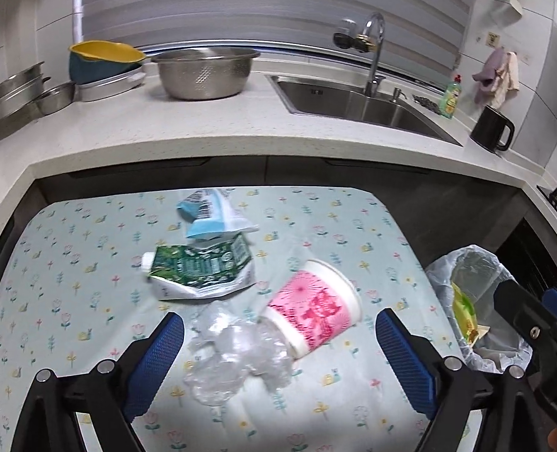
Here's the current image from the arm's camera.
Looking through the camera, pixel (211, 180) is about 46.6 cm away.
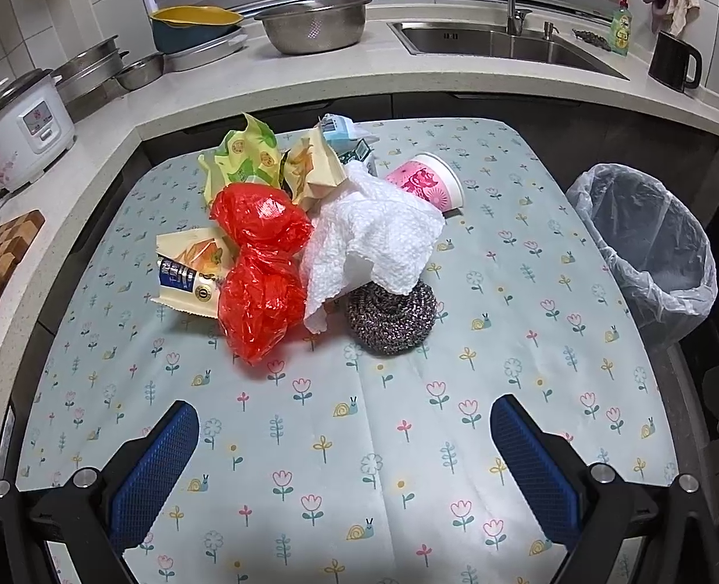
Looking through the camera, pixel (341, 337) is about 31.2 cm away.
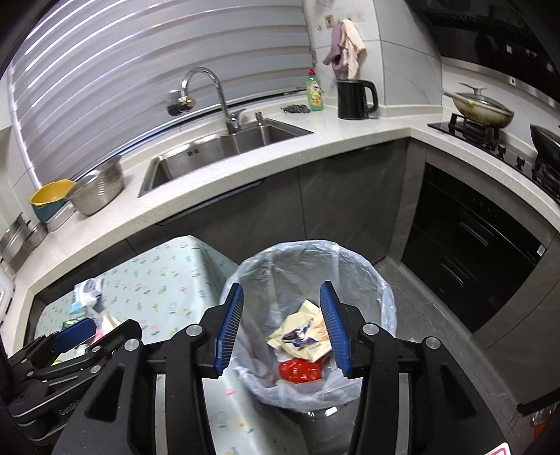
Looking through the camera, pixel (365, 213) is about 82.8 cm away.
